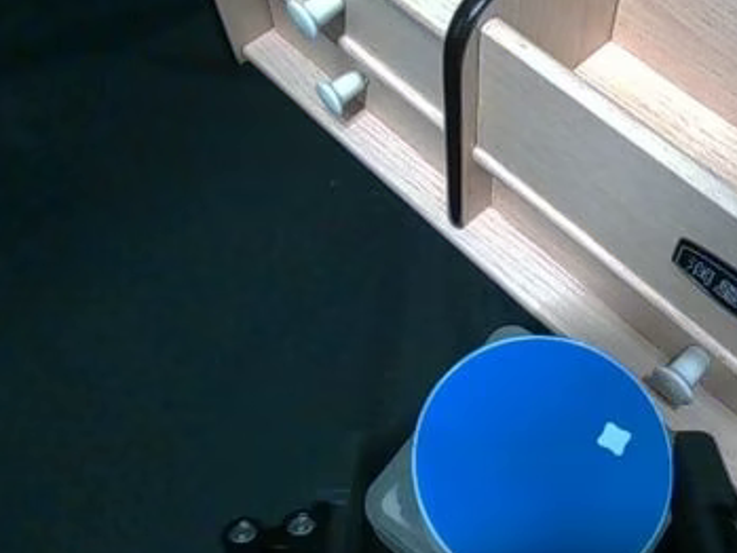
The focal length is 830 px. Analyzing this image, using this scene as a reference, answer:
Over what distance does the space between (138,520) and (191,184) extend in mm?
104

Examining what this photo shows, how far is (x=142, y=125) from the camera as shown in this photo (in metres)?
0.294

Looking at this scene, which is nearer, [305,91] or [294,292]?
[294,292]

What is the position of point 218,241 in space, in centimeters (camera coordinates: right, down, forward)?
(-4.6, -1.1, 26.8)

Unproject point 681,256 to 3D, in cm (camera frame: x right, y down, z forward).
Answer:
(6.9, -0.4, 17.6)

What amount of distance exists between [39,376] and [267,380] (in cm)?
6.6

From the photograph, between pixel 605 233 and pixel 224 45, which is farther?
pixel 224 45

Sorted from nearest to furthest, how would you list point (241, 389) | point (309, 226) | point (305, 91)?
point (241, 389) → point (309, 226) → point (305, 91)

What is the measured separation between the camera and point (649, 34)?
0.219m

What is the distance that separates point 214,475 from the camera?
23.5cm

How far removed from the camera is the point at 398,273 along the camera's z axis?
0.840ft

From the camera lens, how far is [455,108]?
0.676 ft

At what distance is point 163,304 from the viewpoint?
0.261m

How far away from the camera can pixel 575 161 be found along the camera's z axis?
7.37 inches

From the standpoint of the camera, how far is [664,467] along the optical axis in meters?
0.151

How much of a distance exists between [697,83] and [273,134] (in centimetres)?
14.1

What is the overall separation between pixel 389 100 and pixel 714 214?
122 millimetres

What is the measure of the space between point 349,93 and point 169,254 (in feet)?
0.245

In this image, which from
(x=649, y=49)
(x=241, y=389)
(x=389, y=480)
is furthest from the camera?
(x=241, y=389)

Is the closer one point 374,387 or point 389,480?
point 389,480

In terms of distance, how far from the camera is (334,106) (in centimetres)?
26.4

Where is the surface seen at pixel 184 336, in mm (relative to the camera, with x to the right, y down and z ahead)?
(-53, 17, 255)

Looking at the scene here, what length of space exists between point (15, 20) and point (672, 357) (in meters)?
0.268
